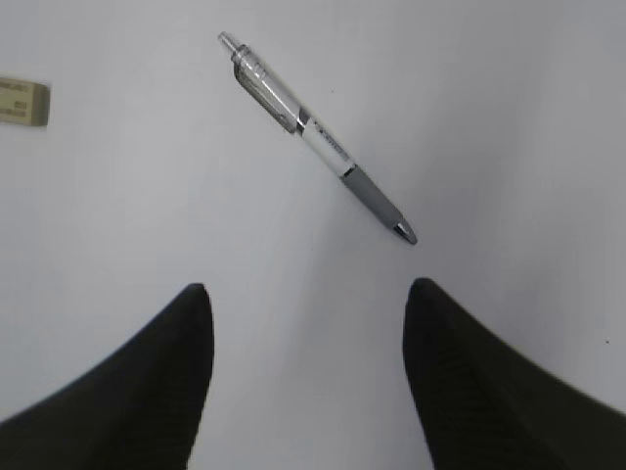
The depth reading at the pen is 24.6cm.
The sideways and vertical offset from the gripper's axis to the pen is 0.8cm right and 0.8cm up.
